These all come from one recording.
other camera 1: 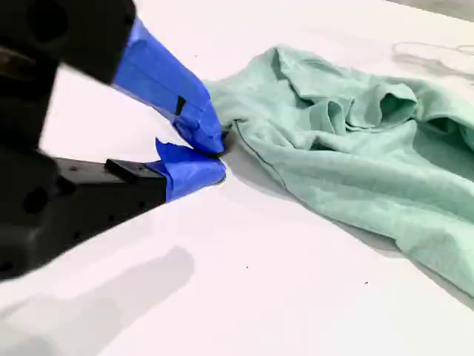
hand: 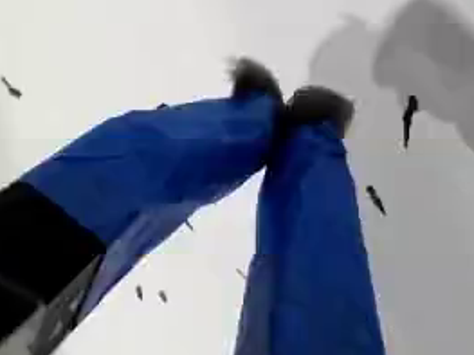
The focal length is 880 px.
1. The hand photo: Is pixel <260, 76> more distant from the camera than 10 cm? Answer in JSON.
{"estimate": true}
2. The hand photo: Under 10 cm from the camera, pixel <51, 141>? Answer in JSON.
{"estimate": false}
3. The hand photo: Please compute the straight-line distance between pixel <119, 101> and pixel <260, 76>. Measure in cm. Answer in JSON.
{"estimate_cm": 5.3}
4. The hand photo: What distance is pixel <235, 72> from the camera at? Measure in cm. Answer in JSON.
{"estimate_cm": 17.9}
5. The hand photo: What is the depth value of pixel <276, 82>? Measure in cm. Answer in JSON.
{"estimate_cm": 17.1}
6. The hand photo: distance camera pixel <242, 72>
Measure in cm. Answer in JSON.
{"estimate_cm": 17.8}
